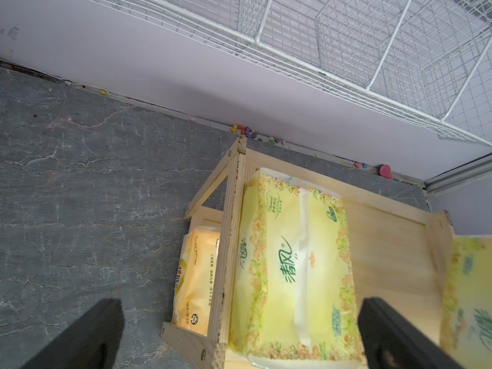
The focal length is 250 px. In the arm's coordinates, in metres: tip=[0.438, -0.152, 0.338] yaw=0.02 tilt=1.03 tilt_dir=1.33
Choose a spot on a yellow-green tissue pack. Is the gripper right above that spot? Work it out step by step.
Yellow-green tissue pack: at (294, 328)
Where the gripper would land: (143, 316)
Error right in the image ≈ 0.076 m
Error up in the image ≈ -0.008 m
Image right, in the arm's axes = (cos(yaw), sin(yaw)) = (cos(0.02), sin(0.02)) = (1.000, 0.020)
Image up, in the arm's axes = (-sin(yaw), cos(yaw)) = (-0.020, 1.000)
Move = error right × image right + error up × image up = 0.076 × (1.000, 0.020) + (-0.008) × (-0.020, 1.000) = (0.076, -0.006) m
New position = tip + move = (0.438, -0.152) + (0.076, -0.006) = (0.514, -0.158) m
Length of the move = √(0.076² + (-0.006)²) = 0.076 m
Lined up (within 0.02 m)? 0.076 ≥ 0.02, so no
